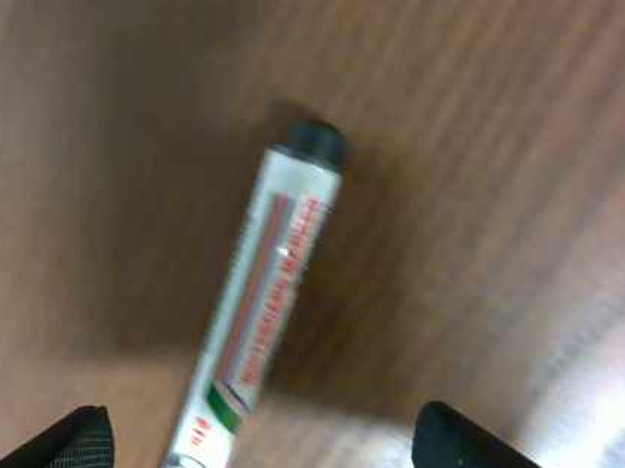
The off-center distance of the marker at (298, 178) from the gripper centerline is 0.8 cm to the right.
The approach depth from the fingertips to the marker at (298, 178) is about 2.6 cm.
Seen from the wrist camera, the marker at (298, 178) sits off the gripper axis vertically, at 4.6 cm up.
